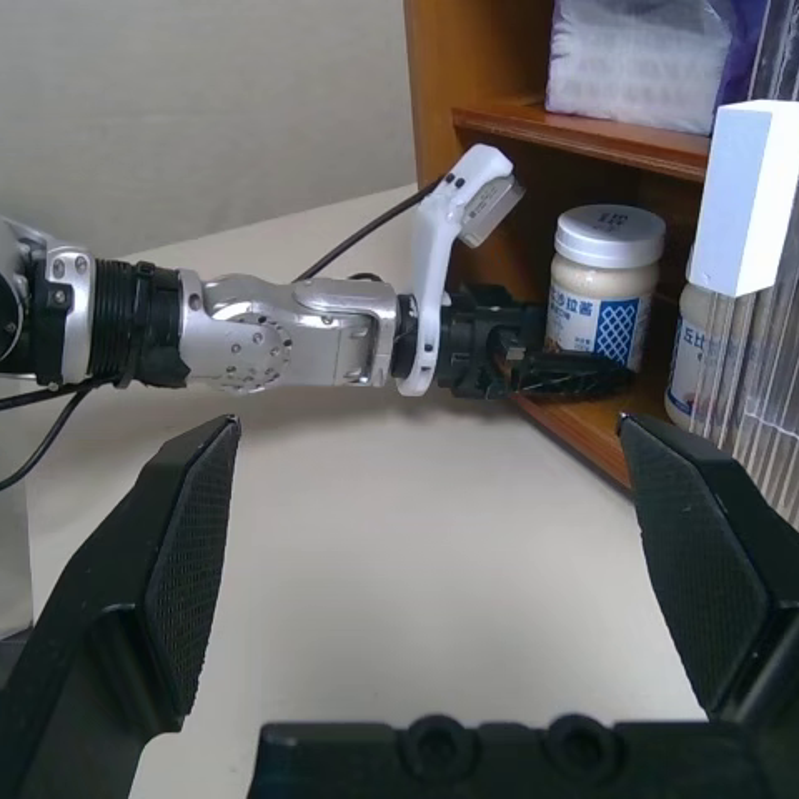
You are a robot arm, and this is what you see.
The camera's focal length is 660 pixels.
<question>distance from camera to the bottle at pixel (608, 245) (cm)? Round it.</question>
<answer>32cm.</answer>
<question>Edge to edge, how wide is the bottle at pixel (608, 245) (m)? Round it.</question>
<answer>0.05m.</answer>
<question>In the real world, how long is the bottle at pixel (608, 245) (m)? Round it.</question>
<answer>0.08m.</answer>
